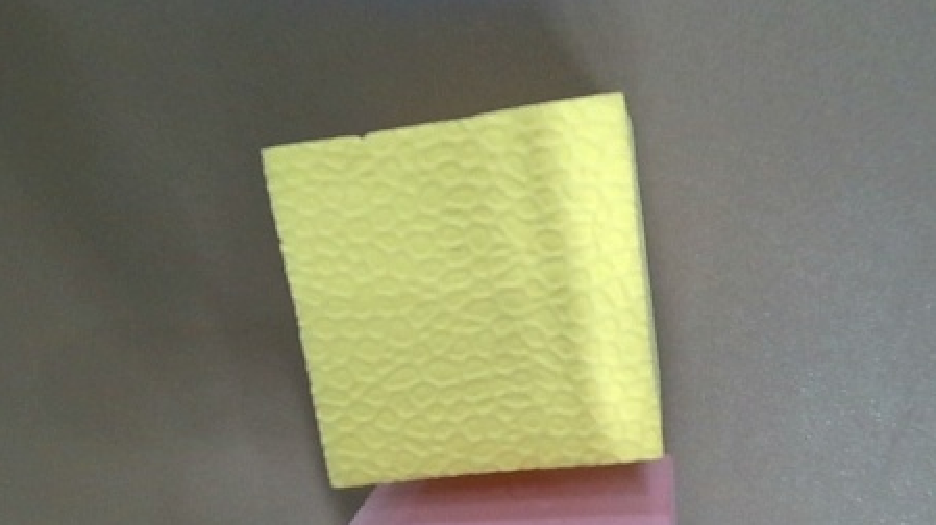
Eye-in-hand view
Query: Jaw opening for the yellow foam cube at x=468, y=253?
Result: Probably around 0.057 m.
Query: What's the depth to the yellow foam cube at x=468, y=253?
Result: 0.128 m.
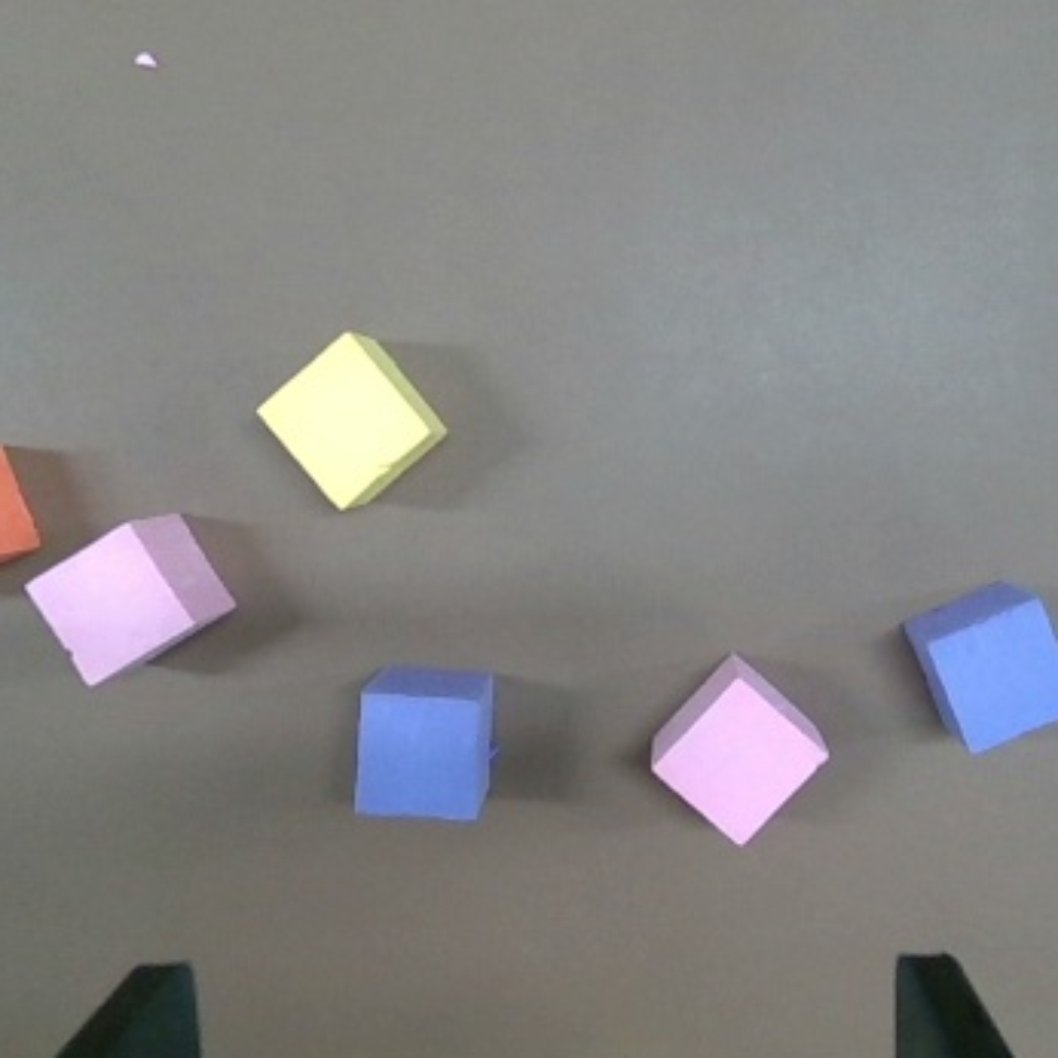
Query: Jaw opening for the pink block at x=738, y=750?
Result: Probably around 0.068 m.
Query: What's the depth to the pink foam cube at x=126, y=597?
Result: 0.569 m.
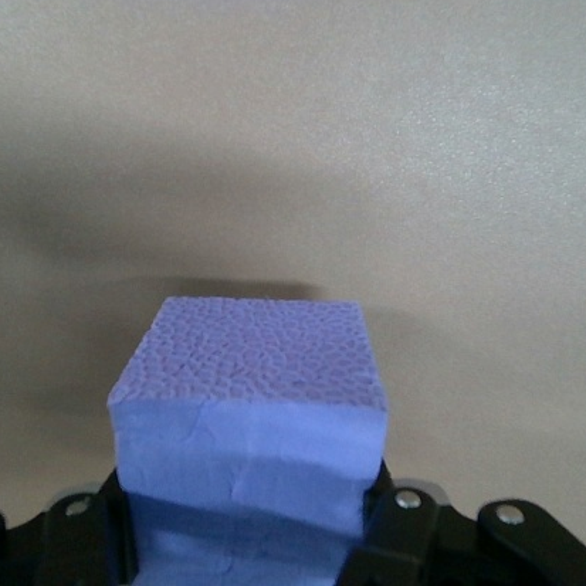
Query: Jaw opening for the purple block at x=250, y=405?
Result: Probably around 0.054 m.
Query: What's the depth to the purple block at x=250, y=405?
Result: 0.107 m.
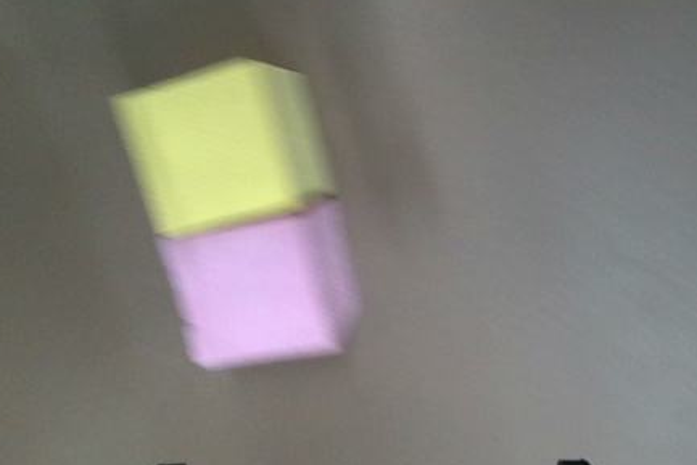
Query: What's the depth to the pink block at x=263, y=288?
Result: 0.261 m.
